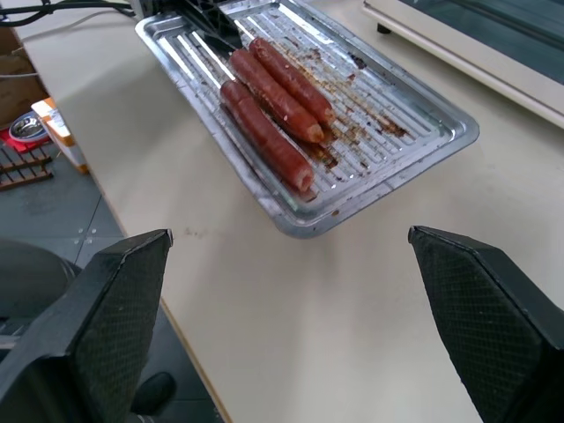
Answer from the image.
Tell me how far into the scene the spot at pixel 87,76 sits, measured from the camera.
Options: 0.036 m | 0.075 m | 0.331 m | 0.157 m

0.331 m

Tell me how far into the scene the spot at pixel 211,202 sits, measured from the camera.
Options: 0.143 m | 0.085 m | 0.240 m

0.240 m

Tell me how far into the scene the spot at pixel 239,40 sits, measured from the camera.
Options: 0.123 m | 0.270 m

0.270 m

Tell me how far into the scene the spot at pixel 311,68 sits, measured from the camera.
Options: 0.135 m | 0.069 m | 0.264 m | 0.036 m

0.264 m

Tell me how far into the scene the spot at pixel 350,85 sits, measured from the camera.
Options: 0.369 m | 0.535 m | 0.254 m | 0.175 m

0.254 m

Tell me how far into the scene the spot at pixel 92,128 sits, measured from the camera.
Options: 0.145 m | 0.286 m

0.286 m

